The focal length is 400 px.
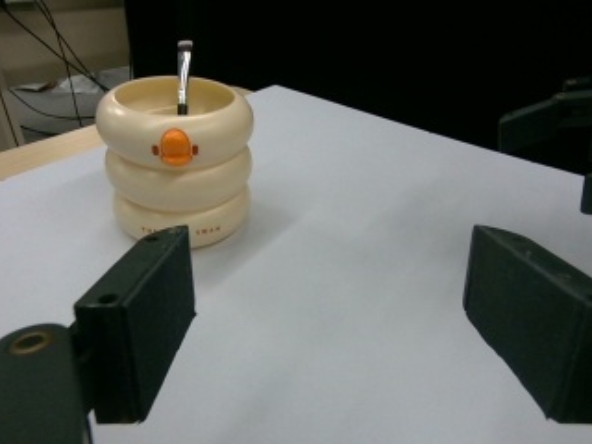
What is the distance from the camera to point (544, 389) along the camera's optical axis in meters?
0.075

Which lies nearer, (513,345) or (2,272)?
(513,345)

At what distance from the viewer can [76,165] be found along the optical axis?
38.0 cm

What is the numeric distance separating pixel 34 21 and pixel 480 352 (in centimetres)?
178.5

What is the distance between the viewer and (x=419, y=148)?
48.6 cm

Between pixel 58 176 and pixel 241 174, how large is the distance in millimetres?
191

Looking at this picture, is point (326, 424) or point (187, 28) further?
point (187, 28)

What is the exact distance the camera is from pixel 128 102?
0.934 ft

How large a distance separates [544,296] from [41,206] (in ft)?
1.158

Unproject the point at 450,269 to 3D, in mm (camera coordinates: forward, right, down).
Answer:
(308, 119, 36)

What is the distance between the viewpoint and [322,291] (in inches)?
10.82

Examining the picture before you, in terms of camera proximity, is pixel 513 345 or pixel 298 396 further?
pixel 298 396

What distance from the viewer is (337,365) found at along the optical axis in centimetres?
22.7

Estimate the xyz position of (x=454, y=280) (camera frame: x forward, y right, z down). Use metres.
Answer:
(0.298, 0.118, 0.043)

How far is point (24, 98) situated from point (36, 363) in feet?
8.843

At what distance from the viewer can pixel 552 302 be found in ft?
0.240

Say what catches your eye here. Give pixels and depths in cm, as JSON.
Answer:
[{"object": "pot", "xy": [176, 172], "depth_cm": 25.3}]

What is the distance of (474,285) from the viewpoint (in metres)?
0.098
